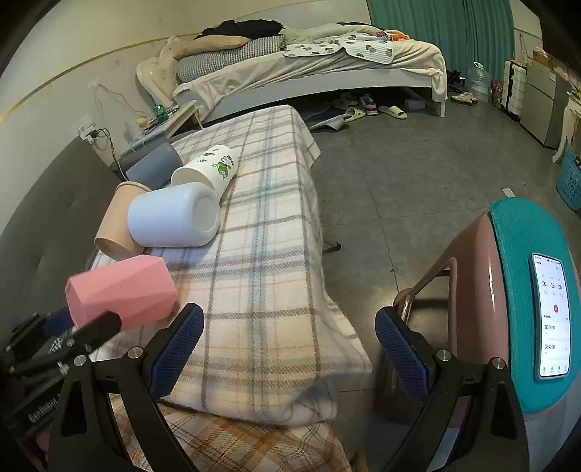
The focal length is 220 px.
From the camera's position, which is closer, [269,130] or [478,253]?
[478,253]

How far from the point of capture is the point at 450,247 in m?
0.326

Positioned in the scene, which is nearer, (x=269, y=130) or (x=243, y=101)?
(x=269, y=130)

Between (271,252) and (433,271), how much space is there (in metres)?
0.343

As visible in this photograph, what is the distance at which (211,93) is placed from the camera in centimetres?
124.0

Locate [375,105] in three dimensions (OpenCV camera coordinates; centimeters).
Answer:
(63.1, -102.9, 134.9)

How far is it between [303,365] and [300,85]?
155.0 cm

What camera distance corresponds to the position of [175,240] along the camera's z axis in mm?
218

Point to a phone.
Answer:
(551,315)

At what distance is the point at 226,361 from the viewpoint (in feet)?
0.519

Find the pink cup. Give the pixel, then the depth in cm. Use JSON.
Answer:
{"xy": [119, 293], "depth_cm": 13.5}

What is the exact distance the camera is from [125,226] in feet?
0.728

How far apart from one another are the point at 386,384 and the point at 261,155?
2.115 feet

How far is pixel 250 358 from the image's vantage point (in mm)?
157

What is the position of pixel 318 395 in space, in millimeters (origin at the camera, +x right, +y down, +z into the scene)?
(30, 167, 205)

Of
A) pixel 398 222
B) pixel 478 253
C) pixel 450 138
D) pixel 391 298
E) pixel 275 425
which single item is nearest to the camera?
pixel 275 425

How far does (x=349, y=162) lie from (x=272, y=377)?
1135mm

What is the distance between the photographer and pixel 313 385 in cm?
14.3

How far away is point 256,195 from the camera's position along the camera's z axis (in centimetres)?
27.2
